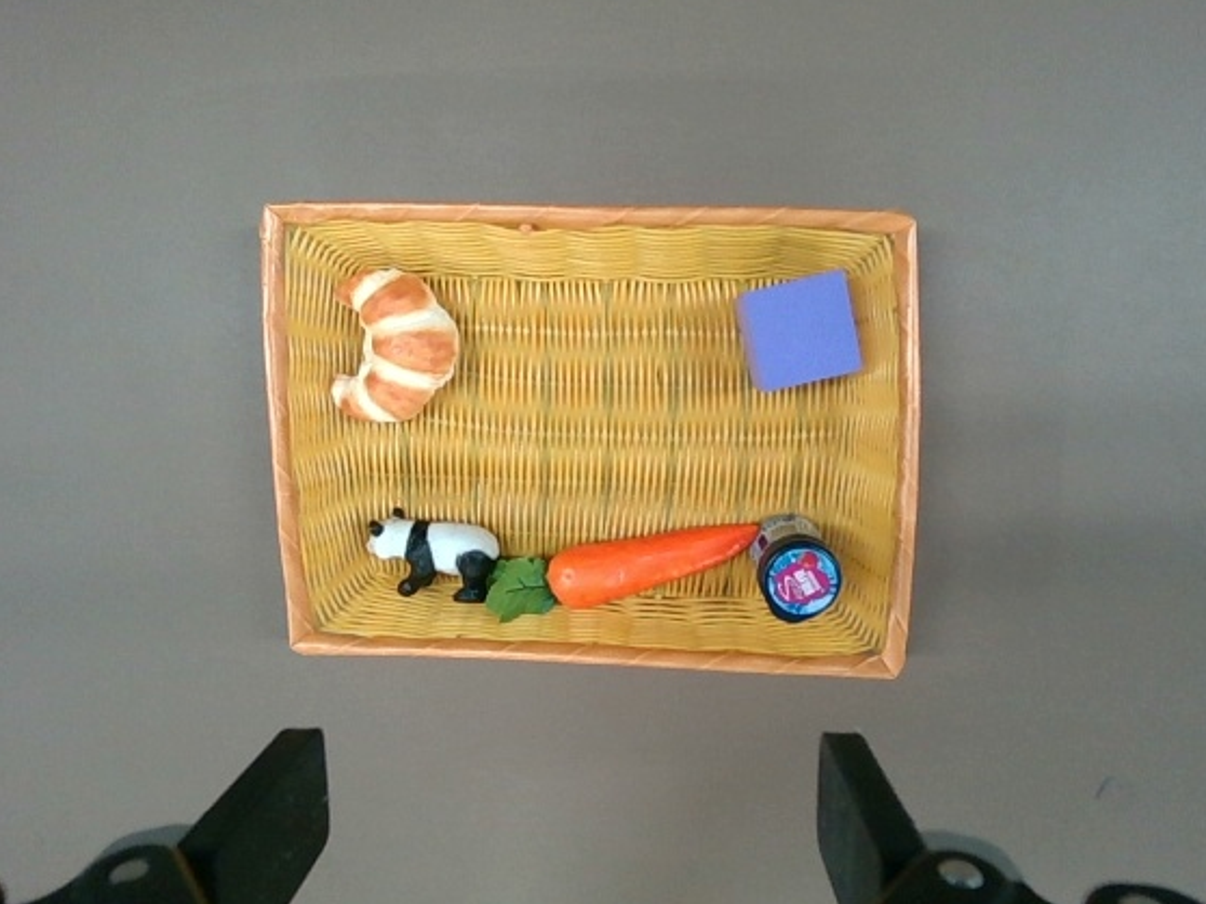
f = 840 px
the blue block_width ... 6.4 centimetres.
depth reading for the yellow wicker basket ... 56.9 centimetres.
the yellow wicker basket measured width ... 27.8 centimetres.
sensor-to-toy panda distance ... 55.4 centimetres.
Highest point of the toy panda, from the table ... 3.7 centimetres.
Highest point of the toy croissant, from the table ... 5.3 centimetres.
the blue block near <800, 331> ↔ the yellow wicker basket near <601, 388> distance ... 14.3 centimetres.
